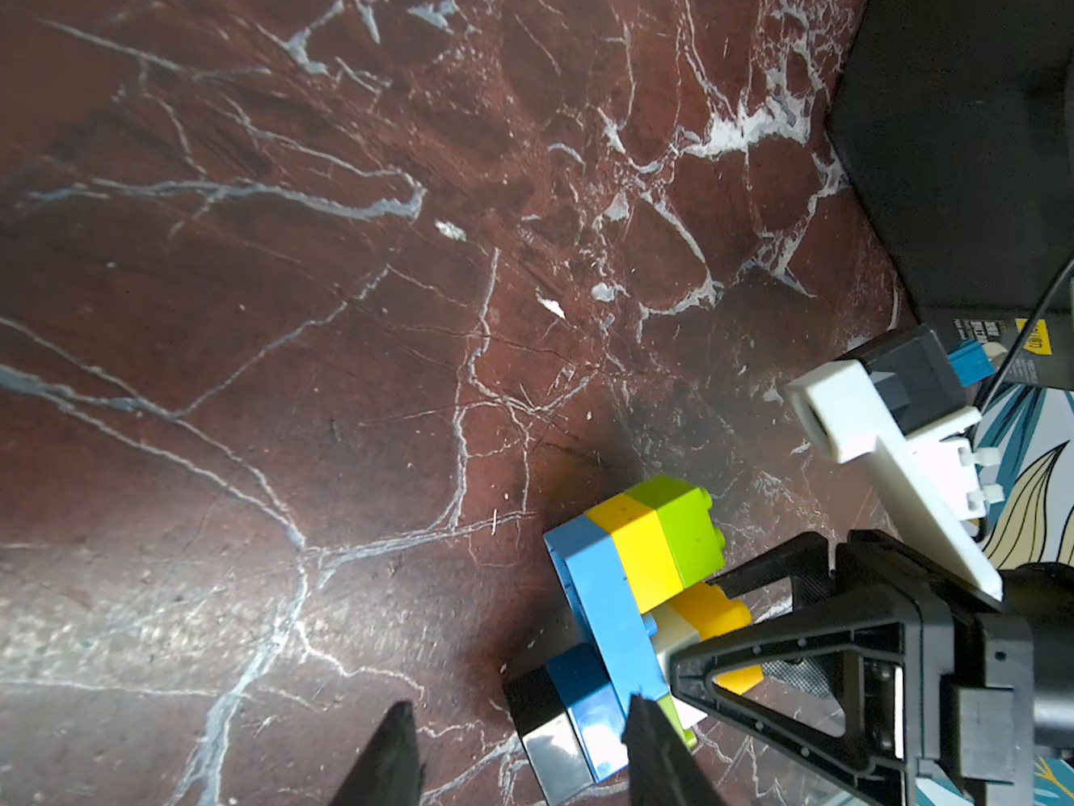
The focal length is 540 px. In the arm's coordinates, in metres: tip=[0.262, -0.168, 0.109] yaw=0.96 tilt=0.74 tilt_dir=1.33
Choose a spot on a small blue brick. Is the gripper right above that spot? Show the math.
Small blue brick: pixel (580, 677)
Spot straight below the gripper: (321, 537)
Offset right in the image: about 0.082 m
Offset up in the image: about -0.066 m
Image right, in the arm's axes = (cos(yaw), sin(yaw)) = (cos(0.96), sin(0.96)) = (0.574, 0.819)
Image up, in the arm's axes = (-sin(yaw), cos(yaw)) = (-0.819, 0.574)
Move = offset right * image right + offset up * image up = 0.082 * (0.574, 0.819) + (-0.066) * (-0.819, 0.574) = (0.101, 0.029) m
New position = tip + move = (0.262, -0.168) + (0.101, 0.029) = (0.363, -0.139) m
Length of the move = sqrt(0.101^2 + 0.029^2) = 0.105 m
Lined up (within 0.02 m)? 0.105 >= 0.02, so no
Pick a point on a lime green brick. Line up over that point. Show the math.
Lime green brick: pixel (677, 500)
Spot straight below the gripper: (321, 537)
Offset right in the image: about 0.114 m
Offset up in the image: about -0.002 m
Image right, in the arm's axes = (cos(yaw), sin(yaw)) = (cos(0.96), sin(0.96)) = (0.574, 0.819)
Image up, in the arm's axes = (-sin(yaw), cos(yaw)) = (-0.819, 0.574)
Move = offset right * image right + offset up * image up = 0.114 * (0.574, 0.819) + (-0.002) * (-0.819, 0.574) = (0.067, 0.092) m
New position = tip + move = (0.262, -0.168) + (0.067, 0.092) = (0.329, -0.076) m
Length of the move = sqrt(0.067^2 + 0.092^2) = 0.114 m
Lined up before moving (within 0.02 m)? 0.114 >= 0.02, so no
